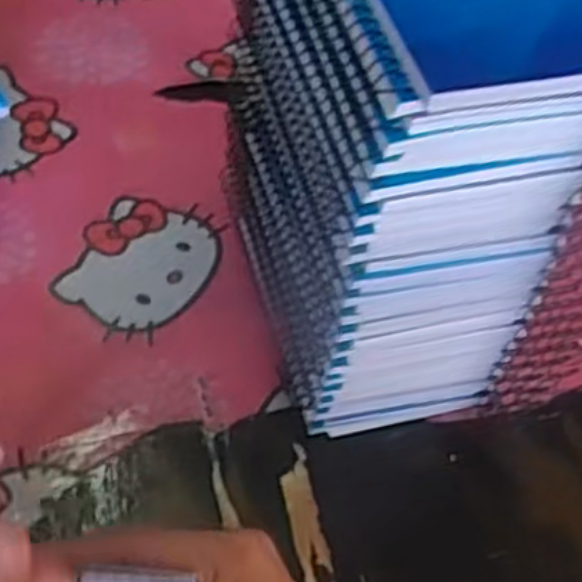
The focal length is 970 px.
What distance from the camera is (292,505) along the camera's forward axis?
0.441 metres

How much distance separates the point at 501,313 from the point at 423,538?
10.8 cm

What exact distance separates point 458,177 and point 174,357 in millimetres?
193

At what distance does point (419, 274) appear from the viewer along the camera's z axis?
0.379m

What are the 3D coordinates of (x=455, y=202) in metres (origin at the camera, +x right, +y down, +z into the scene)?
(0.057, -0.031, 0.348)

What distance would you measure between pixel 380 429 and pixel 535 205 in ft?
0.498

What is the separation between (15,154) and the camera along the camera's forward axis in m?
0.539

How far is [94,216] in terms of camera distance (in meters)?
0.520

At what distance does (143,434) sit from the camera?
17.72 inches

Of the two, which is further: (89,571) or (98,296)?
(98,296)

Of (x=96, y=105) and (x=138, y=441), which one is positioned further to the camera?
(x=96, y=105)

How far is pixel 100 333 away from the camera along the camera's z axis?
48.1 cm

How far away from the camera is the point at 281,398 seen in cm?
46.9

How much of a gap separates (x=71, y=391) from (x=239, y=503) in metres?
0.098

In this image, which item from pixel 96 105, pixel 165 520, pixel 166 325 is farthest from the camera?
pixel 96 105

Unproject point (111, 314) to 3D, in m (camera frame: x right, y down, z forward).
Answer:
(-0.091, 0.012, 0.487)

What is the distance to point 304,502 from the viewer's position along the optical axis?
0.441 metres

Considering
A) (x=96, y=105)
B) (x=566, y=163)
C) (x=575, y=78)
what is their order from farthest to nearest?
1. (x=96, y=105)
2. (x=566, y=163)
3. (x=575, y=78)

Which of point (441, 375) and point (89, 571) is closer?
point (89, 571)

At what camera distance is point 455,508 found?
0.448 metres

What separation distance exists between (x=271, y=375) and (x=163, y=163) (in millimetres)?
146

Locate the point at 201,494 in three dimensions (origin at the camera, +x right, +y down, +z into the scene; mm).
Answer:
(-41, 92, 436)

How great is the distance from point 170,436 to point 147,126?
0.198 metres
